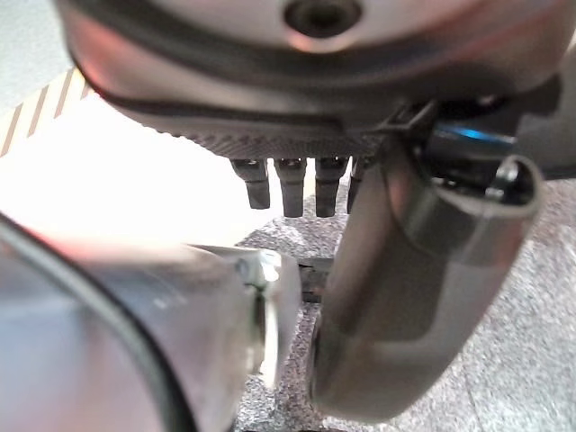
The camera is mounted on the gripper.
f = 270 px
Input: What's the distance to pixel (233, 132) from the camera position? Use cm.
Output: 6.5
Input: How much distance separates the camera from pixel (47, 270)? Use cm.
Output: 7.0
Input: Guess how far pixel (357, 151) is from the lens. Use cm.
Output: 7.5
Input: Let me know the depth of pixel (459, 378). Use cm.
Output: 40.4
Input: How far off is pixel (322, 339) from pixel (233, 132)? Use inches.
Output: 2.7
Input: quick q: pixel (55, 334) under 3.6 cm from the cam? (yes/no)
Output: no
